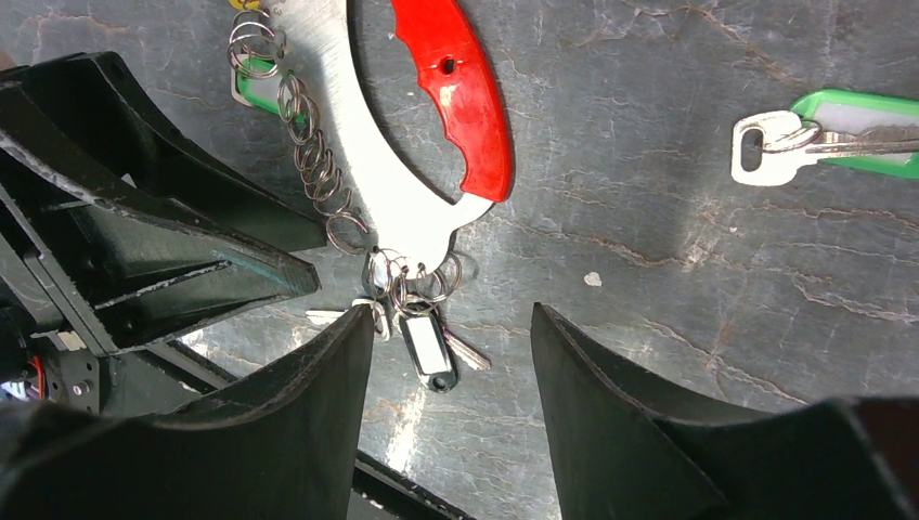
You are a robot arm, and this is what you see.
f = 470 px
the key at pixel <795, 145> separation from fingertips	121 mm.
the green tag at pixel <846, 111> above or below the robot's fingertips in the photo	Above.
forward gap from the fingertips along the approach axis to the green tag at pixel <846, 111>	49 mm.
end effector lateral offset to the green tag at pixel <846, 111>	Right by 127 mm.
